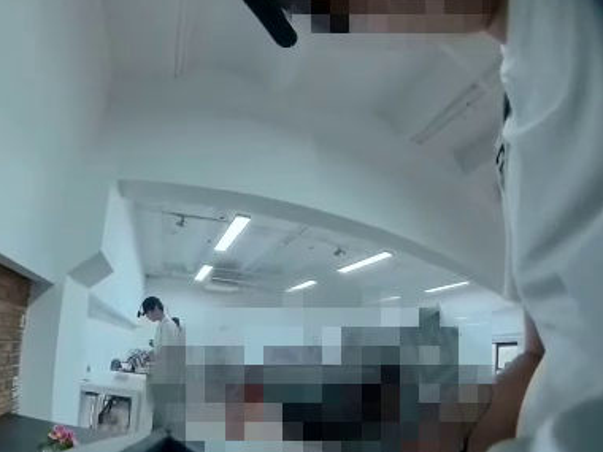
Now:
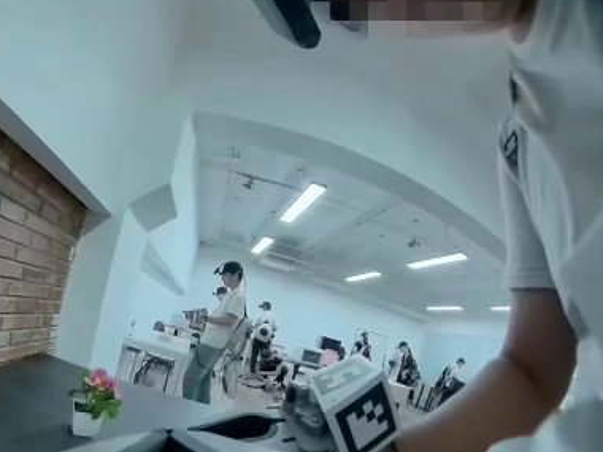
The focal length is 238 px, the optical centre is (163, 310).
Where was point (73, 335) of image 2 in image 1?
[33, 393]
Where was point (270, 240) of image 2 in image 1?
[210, 267]
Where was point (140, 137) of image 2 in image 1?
[72, 209]
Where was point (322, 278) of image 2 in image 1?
[265, 293]
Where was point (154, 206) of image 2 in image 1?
[91, 270]
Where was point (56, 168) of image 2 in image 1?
[1, 259]
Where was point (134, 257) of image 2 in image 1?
[79, 313]
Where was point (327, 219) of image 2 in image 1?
[259, 242]
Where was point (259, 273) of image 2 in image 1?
[206, 297]
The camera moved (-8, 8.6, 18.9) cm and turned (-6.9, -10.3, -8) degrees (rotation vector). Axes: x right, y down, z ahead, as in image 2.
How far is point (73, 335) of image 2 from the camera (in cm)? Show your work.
Match in image 1: (33, 393)
Lens distortion: too large to triangulate
Depth by eye ≈ 106.0 cm
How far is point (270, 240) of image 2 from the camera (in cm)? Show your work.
Match in image 1: (210, 267)
Lens distortion: too large to triangulate
Depth by eye ≈ 409.0 cm
